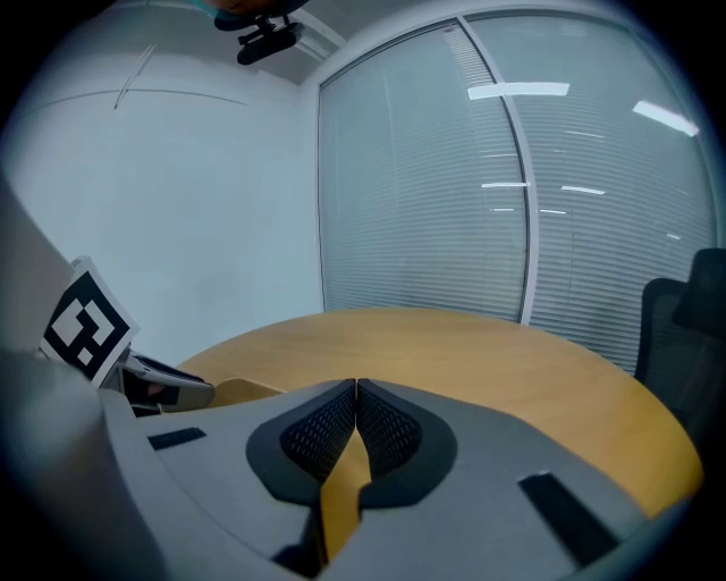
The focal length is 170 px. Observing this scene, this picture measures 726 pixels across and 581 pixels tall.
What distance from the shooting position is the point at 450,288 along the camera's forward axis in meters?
0.618

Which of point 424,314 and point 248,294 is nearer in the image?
point 424,314

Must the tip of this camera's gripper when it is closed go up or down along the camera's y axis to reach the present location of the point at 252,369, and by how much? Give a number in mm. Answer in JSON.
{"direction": "down", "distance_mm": 91}

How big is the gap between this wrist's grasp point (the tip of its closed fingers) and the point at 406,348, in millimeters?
270

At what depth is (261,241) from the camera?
86.6cm

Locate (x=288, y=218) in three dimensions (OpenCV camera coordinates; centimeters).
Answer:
(-43.4, -42.5, 90.5)

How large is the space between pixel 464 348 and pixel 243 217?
1.111 m

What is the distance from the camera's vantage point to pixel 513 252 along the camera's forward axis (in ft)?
1.520

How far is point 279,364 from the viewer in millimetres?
293

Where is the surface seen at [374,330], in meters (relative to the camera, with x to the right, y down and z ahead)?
(0.030, 0.104, 0.447)

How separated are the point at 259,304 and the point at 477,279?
107.1cm

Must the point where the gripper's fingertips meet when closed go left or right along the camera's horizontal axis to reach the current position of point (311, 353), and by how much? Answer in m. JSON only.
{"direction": "left", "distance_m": 0.102}

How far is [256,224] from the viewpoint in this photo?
83.6 cm

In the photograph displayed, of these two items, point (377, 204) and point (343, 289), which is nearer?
point (377, 204)

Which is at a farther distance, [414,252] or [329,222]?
[329,222]

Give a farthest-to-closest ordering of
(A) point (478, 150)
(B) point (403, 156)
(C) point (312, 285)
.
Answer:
(C) point (312, 285)
(B) point (403, 156)
(A) point (478, 150)

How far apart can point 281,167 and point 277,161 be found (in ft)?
0.171

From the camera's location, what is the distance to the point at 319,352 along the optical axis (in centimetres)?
34.2

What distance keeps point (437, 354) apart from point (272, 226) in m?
1.006

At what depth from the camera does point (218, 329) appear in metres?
0.731

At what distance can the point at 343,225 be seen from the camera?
0.866m

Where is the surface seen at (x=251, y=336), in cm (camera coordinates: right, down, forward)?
(-30.0, 12.0, 40.3)

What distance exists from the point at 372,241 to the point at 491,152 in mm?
603

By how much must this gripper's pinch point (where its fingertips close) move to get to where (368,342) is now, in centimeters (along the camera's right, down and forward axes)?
(1.7, 6.3, 27.7)

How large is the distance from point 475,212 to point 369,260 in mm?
494

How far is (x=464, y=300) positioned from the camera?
0.595 m

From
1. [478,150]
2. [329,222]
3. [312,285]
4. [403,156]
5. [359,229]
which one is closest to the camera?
[478,150]
